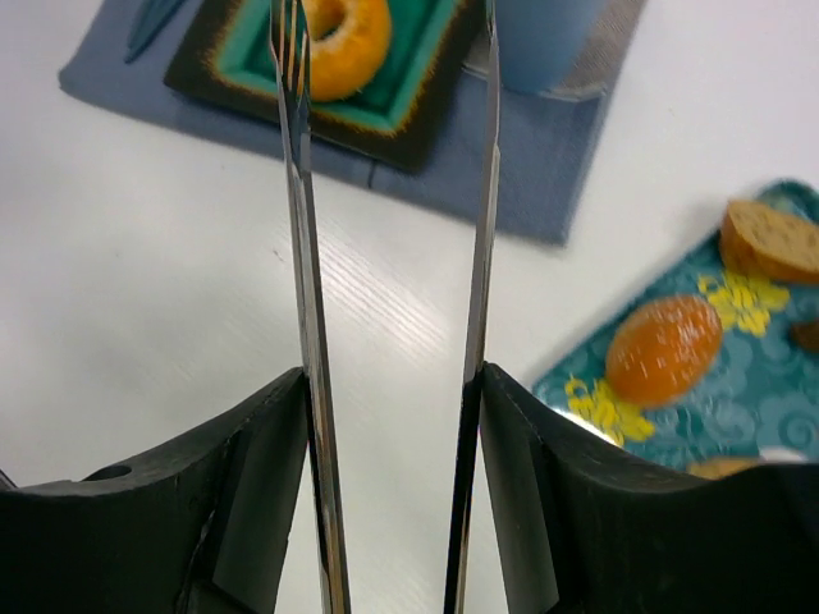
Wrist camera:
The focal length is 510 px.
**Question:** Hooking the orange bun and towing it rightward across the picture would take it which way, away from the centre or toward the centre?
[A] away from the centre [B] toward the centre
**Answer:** A

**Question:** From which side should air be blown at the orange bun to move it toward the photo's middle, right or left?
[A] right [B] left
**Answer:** A

